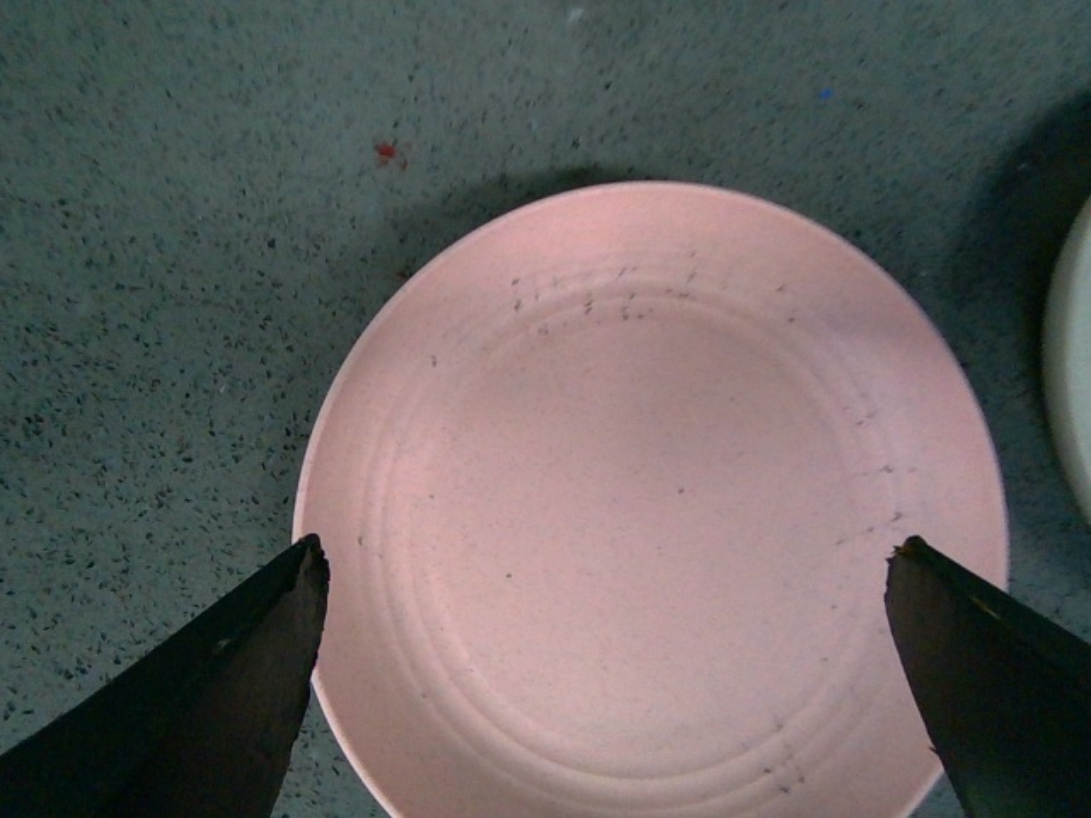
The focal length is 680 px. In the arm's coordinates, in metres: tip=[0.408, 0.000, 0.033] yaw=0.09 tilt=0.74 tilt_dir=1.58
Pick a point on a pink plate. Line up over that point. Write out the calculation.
Pink plate: at (626, 452)
Going straight down, the gripper lands at: (535, 563)
Offset right in the picture ≈ 0.029 m
Offset up in the picture ≈ 0.038 m
Picture right, in the arm's axes = (cos(yaw), sin(yaw)) = (cos(0.09), sin(0.09)) = (0.996, 0.090)
Picture up, in the arm's axes = (-sin(yaw), cos(yaw)) = (-0.090, 0.996)
Move = offset right × picture right + offset up × picture up = 0.029 × (0.996, 0.090) + 0.038 × (-0.090, 0.996) = (0.025, 0.040) m
New position = tip + move = (0.408, 0.000) + (0.025, 0.040) = (0.433, 0.040) m
Length of the move = √(0.025² + 0.040²) = 0.047 m
Already lined up (within 0.02 m)? 0.047 ≥ 0.02, so no
